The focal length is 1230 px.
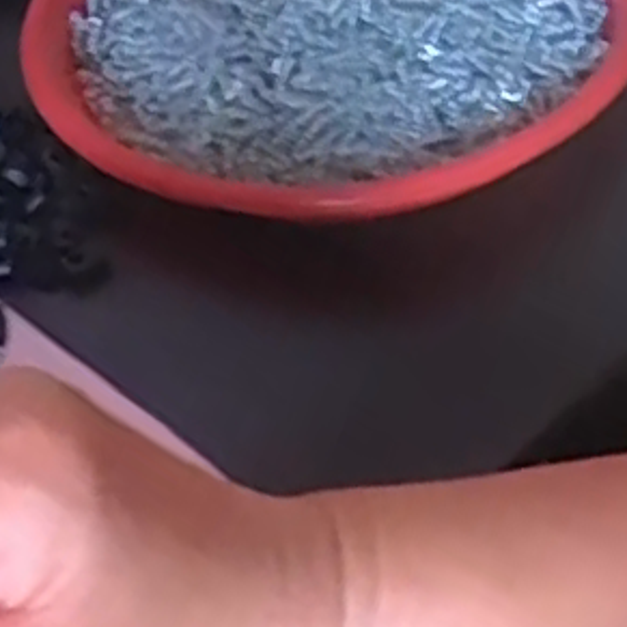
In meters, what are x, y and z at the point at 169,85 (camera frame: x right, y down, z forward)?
(-0.053, -0.083, 0.444)

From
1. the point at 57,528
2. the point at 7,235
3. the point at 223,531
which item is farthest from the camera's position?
the point at 7,235

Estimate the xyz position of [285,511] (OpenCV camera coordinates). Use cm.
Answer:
(-0.6, 4.4, 28.2)

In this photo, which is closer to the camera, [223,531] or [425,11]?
[223,531]

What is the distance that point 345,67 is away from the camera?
43.2cm

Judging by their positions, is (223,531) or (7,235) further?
(7,235)

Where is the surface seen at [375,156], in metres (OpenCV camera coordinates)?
(0.021, -0.054, 0.418)

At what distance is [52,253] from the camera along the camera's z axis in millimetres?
421

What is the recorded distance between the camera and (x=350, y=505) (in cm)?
29.4

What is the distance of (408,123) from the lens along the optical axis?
1.394 feet

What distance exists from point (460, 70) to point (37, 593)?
260 mm

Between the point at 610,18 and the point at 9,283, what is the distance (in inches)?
9.58

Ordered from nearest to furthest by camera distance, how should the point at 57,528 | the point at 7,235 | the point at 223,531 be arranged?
1. the point at 57,528
2. the point at 223,531
3. the point at 7,235

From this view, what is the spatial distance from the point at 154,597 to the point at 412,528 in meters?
0.070

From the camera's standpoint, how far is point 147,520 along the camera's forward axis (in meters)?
0.248

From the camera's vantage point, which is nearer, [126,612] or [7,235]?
[126,612]

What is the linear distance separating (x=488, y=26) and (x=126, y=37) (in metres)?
0.143

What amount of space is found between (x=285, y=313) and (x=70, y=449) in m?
0.211

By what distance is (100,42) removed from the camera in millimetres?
483

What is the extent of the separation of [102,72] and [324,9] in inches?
3.65

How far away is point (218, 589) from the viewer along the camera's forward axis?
0.257 m

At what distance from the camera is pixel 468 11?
444 mm

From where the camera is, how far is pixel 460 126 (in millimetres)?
427
